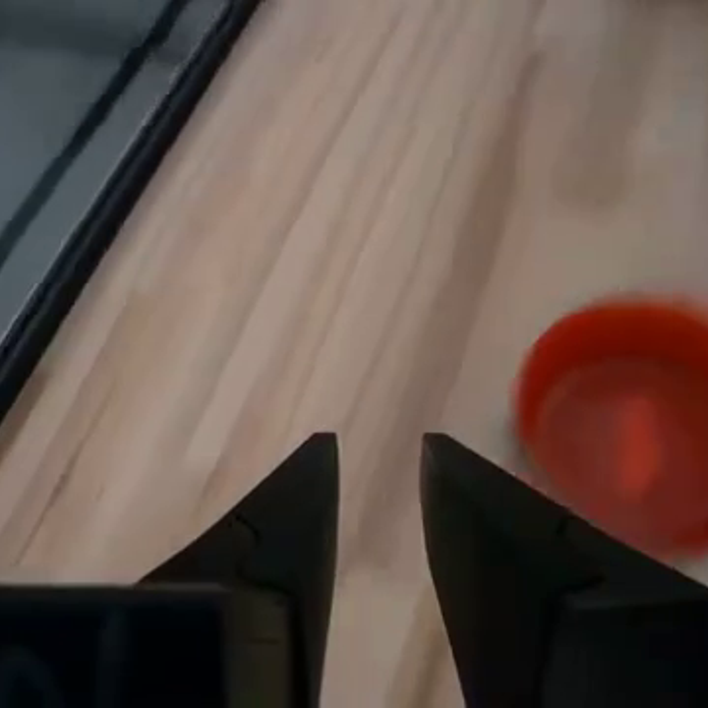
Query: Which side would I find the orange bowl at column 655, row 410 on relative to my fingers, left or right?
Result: right
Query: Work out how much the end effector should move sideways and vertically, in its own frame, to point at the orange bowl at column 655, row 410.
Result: right: 148 millimetres; down: 73 millimetres
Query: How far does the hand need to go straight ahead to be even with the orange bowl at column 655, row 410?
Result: 187 millimetres
